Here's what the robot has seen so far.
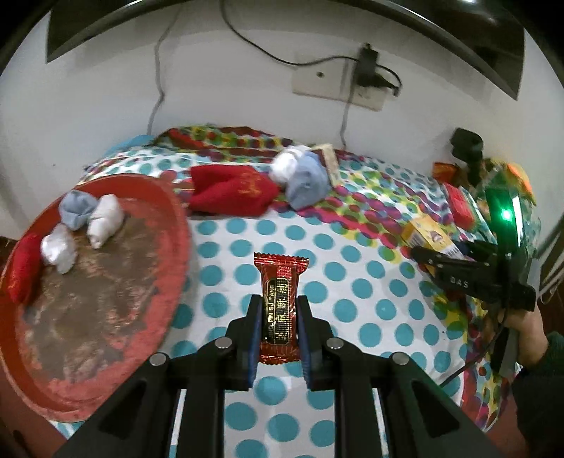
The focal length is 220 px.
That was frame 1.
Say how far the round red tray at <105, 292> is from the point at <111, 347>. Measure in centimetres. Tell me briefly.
~6.1 cm
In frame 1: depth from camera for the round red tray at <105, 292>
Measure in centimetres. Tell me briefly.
About 16.7 cm.
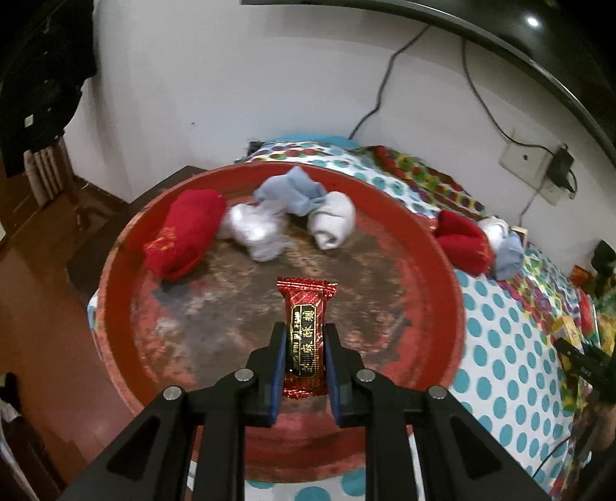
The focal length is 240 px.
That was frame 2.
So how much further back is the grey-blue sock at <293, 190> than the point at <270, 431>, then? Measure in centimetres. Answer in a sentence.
Depth difference is 8.6 cm.
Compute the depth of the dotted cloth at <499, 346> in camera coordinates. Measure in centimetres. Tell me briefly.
About 18.6 cm.
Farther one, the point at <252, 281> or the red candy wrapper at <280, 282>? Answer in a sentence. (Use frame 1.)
The point at <252, 281> is the more distant one.
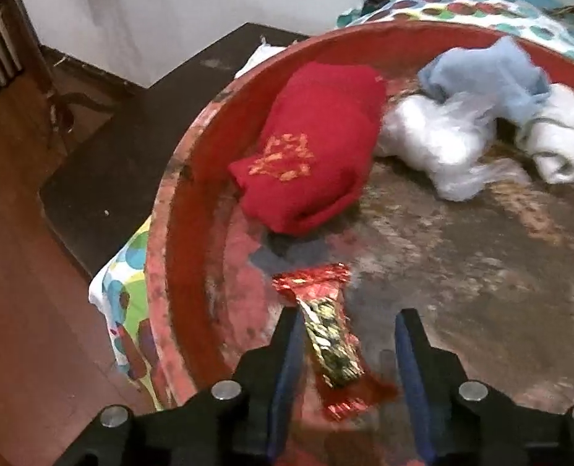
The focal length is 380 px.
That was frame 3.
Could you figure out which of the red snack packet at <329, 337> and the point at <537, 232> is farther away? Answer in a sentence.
The point at <537, 232> sits farther back.
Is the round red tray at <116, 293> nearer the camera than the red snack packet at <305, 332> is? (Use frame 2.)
Nope.
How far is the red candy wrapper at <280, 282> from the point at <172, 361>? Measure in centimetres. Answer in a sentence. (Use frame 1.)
My estimate is 6.9 cm.
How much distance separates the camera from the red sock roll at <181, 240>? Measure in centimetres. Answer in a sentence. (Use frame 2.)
It's roughly 17.4 cm from the lens.
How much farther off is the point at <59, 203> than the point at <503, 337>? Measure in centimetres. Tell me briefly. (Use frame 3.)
29.3 cm, approximately.
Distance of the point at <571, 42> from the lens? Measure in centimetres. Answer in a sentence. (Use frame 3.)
The depth is 24.1 cm.
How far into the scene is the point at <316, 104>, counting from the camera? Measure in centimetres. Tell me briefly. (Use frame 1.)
Looks like 32.9 cm.
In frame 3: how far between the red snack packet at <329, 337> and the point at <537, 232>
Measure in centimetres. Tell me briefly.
12.7 cm
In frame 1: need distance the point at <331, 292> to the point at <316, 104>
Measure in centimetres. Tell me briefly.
Close to 32.5 cm.
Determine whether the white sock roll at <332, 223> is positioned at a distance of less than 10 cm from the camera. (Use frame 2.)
Nope.
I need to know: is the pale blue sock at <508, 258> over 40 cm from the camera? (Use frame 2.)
Nope.
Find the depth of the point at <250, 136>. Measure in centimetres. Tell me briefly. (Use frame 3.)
Somewhere near 21.1 cm.
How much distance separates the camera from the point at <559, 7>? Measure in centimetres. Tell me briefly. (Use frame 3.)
Somewhere near 26.2 cm.
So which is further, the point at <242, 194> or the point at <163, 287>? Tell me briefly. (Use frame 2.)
Looks like the point at <242, 194>.
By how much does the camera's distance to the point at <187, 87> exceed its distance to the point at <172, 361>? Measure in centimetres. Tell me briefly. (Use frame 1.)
22.7 cm.
